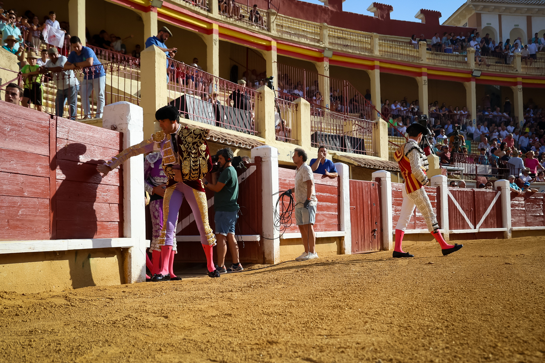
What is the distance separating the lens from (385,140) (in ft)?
52.9

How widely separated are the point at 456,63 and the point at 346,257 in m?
21.0

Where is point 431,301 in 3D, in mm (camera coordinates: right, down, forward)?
(1058, 801, 3293)

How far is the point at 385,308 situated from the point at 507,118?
26479mm

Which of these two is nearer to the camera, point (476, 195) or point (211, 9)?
point (476, 195)

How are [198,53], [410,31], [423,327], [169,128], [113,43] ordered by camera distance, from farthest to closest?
1. [410,31]
2. [198,53]
3. [113,43]
4. [169,128]
5. [423,327]

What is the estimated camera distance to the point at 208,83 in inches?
418

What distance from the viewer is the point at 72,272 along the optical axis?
14.2 feet

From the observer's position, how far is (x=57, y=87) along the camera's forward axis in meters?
8.00

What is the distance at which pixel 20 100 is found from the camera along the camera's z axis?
6.61 metres

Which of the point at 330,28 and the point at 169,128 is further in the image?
the point at 330,28

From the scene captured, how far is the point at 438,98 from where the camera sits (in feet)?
92.4

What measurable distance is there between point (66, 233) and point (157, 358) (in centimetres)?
242

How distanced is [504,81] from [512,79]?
0.54 metres

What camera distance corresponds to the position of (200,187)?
4.98m

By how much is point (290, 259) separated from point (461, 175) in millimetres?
12444

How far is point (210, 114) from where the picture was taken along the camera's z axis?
33.8 ft

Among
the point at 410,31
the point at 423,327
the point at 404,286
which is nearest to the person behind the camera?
the point at 423,327

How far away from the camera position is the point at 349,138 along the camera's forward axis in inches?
593

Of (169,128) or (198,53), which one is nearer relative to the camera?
(169,128)

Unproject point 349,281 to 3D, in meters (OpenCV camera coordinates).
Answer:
(0.69, 0.89, 4.43)

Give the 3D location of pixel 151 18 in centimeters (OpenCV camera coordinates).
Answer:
(-395, -531, 1611)

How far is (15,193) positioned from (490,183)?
1384 cm
